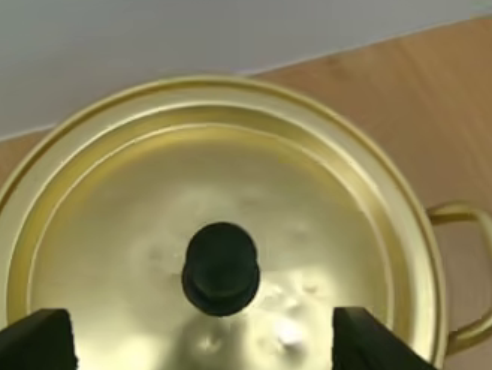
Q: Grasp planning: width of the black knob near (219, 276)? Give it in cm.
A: 2.3 cm.
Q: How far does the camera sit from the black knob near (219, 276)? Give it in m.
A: 0.180 m.
